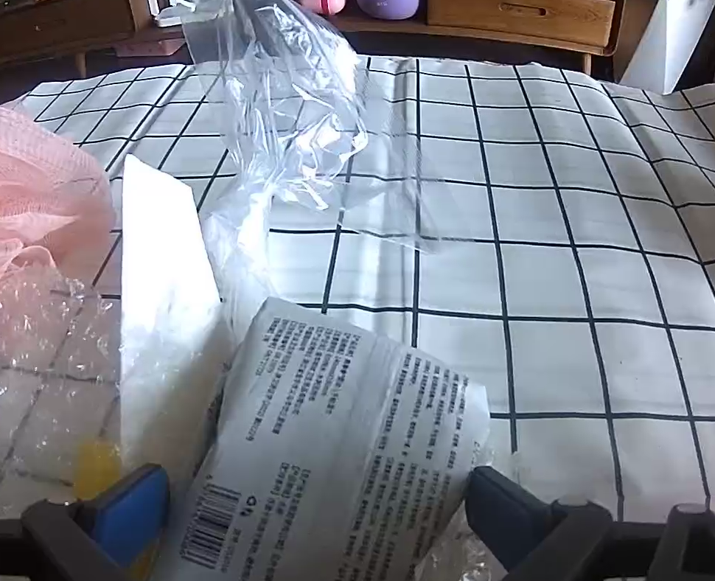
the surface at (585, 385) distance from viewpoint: 8 in
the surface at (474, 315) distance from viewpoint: 9 in
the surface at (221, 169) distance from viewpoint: 12 in
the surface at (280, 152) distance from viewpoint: 9 in
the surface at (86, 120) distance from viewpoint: 14 in
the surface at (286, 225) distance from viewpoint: 10 in
